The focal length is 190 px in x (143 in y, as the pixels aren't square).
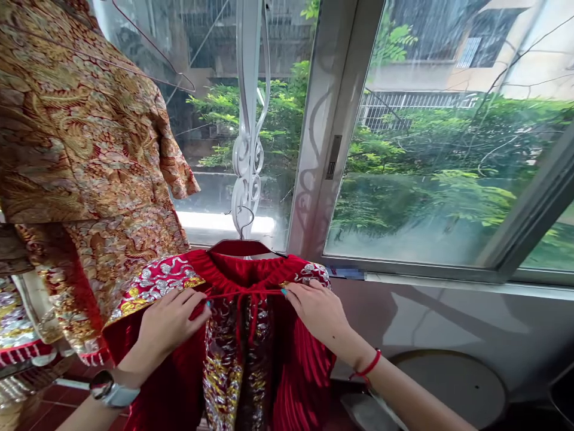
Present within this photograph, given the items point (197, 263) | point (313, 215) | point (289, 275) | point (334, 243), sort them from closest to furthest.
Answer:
point (197, 263), point (289, 275), point (313, 215), point (334, 243)

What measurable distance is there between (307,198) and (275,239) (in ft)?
0.908

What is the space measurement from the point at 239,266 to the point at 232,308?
0.342ft

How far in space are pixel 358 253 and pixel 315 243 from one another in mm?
200

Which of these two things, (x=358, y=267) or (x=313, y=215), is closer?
(x=313, y=215)

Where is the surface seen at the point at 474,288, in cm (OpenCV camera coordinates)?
(77.0, 40.5, 90.7)

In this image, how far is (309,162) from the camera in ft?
2.192

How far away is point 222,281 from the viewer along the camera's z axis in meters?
0.361

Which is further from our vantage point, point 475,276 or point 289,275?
point 475,276

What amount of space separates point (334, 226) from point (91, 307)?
208.7 cm

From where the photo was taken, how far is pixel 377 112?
6241mm

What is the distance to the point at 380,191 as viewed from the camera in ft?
11.969

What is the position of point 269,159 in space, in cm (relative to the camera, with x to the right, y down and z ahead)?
(-49.8, -198.6, 507.5)

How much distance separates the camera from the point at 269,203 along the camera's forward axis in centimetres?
74.8

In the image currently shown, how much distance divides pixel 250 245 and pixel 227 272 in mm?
89

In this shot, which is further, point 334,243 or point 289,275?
point 334,243

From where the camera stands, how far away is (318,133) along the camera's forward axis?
0.625m

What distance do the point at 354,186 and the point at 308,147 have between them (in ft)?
9.935

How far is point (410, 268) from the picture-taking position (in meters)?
0.891

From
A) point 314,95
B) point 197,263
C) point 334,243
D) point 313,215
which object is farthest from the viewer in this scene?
point 334,243

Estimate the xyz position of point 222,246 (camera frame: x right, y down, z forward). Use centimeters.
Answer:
(-12.7, 8.0, 36.2)

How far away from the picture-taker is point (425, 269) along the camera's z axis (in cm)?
88.6

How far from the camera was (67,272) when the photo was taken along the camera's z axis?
339 mm
